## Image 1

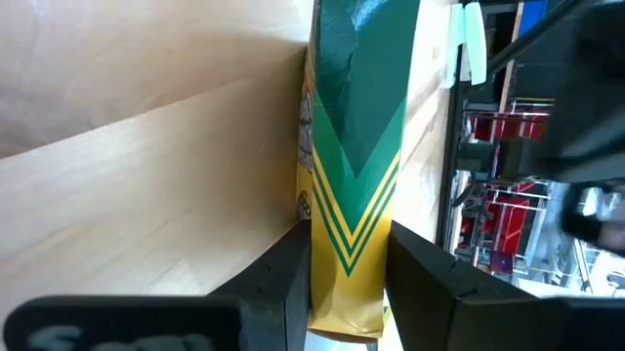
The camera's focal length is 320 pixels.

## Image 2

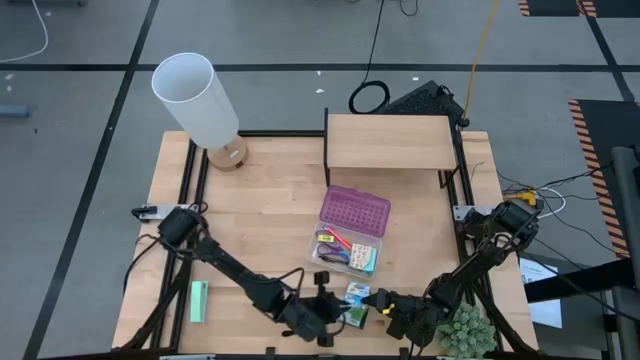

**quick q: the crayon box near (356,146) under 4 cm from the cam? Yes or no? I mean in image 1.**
No.

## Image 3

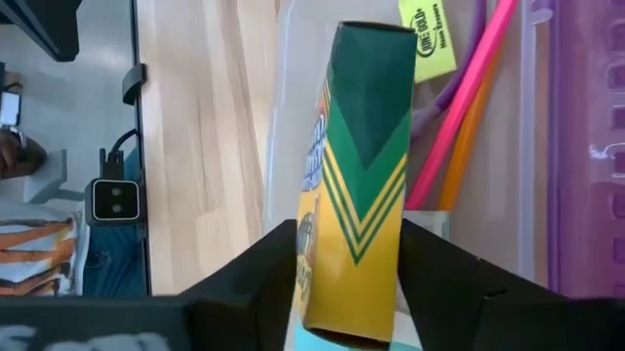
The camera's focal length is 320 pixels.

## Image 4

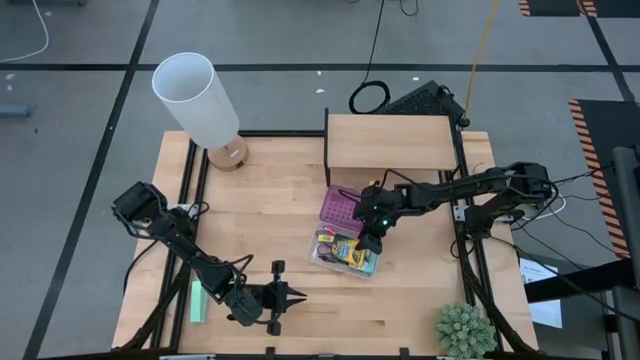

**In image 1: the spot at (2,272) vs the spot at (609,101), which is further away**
The spot at (609,101) is farther.

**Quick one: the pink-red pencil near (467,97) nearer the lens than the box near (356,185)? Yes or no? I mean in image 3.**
No.

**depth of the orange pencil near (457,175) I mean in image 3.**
I'd say 15.1 cm.

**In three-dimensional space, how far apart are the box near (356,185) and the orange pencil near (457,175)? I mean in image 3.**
9.0 cm

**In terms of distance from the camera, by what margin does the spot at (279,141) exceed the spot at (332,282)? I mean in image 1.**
About 4.2 cm.

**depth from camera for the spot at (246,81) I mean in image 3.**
The camera is 26.6 cm from the spot at (246,81).

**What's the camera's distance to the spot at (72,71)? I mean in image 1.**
Depth: 6.6 cm.

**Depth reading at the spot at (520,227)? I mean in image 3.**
Around 13.7 cm.

